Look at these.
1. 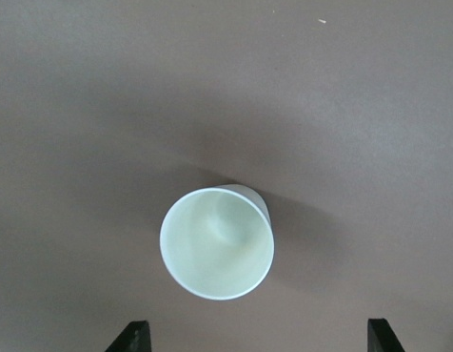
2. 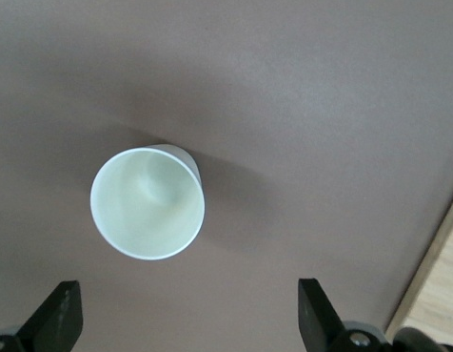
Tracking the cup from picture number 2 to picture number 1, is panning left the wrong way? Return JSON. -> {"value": "yes"}
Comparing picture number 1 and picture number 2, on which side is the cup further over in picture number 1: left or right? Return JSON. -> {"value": "right"}
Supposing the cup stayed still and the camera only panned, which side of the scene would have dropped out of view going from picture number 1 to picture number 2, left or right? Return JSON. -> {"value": "left"}
